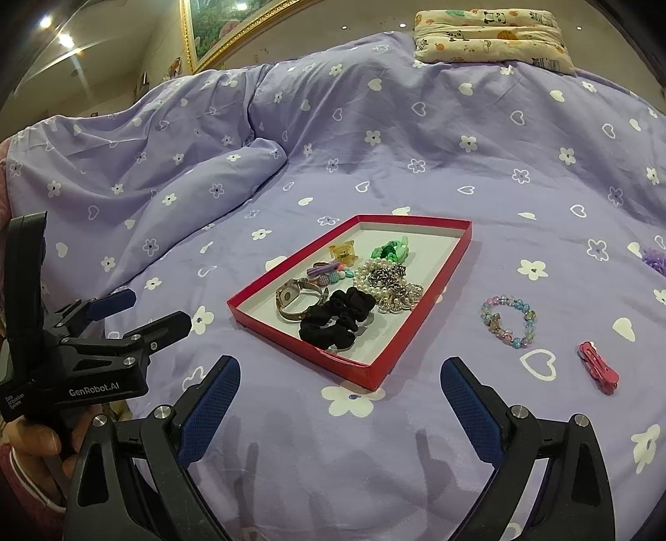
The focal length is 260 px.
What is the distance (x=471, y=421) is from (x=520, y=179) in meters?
0.540

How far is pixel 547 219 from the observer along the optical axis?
31.2 centimetres

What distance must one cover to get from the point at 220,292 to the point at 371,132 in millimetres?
520

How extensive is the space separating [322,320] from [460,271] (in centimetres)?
17.4

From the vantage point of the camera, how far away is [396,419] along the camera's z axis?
14.5 centimetres

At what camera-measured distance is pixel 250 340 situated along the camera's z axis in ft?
0.820

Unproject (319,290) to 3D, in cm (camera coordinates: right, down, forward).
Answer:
(-2.2, 0.6, 30.6)

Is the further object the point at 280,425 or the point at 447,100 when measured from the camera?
the point at 447,100

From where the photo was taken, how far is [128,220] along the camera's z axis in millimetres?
532

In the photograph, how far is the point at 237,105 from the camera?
75.2cm

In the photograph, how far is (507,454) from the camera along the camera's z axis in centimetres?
5.0

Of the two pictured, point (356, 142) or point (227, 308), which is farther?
point (356, 142)

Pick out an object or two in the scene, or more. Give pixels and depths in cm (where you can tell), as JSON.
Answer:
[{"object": "red tray", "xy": [340, 366], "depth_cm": 17.8}, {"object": "pink clip", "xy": [597, 366]}, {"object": "green hair tie", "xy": [391, 248]}, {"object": "watch", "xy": [296, 300], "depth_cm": 30.9}, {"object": "patterned pillow", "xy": [491, 35]}, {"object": "black scrunchie", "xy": [336, 318]}]

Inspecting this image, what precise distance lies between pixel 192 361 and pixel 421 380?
0.222 m

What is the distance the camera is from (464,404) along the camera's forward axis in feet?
0.283

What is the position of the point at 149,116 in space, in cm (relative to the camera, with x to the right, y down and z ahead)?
(-62.3, -55.7, 52.9)

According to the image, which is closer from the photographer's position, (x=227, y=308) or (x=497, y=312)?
(x=497, y=312)

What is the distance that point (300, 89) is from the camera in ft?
2.022
